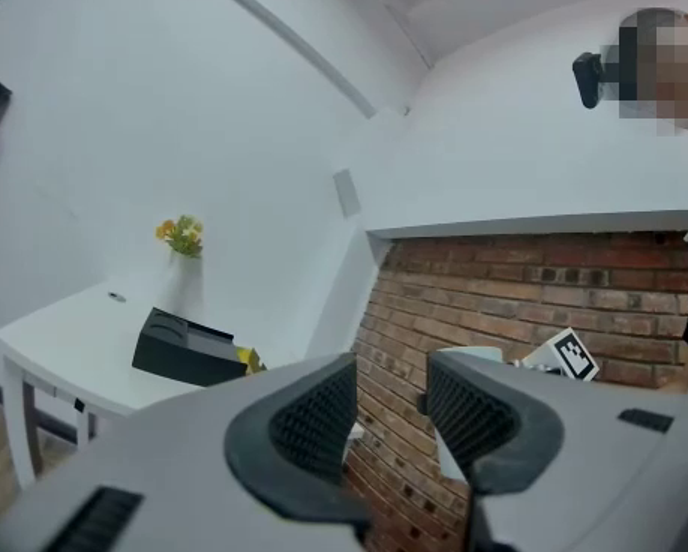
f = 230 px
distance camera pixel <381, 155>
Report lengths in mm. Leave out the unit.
1041
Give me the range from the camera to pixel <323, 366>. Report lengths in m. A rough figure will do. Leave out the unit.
0.10
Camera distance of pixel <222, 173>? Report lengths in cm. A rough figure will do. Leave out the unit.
84
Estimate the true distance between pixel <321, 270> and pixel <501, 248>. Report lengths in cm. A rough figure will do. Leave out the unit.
77
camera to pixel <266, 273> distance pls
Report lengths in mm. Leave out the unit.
971
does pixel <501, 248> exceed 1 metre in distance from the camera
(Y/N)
N
